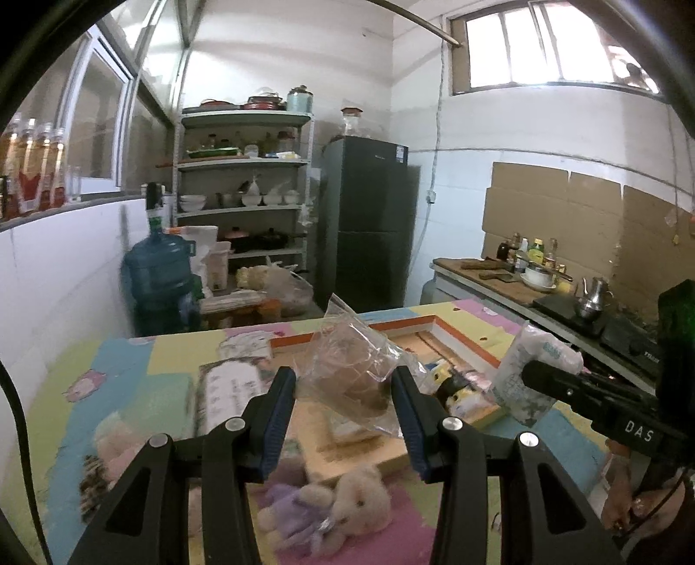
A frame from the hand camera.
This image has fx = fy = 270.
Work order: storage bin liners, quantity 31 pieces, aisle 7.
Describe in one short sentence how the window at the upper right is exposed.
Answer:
The window at the upper right is overexposed and looks bright white.
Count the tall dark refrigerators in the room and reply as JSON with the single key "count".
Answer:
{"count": 1}
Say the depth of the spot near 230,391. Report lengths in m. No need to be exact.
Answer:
0.2 metres
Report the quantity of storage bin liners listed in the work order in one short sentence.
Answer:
The work order lists 31 pieces of storage bin liners.
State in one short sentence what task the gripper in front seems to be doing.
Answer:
The gripper seems to be picking up or moving a clear plastic bag over the table.
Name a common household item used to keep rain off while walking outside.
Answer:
An umbrella
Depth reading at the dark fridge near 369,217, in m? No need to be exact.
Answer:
2.0 metres
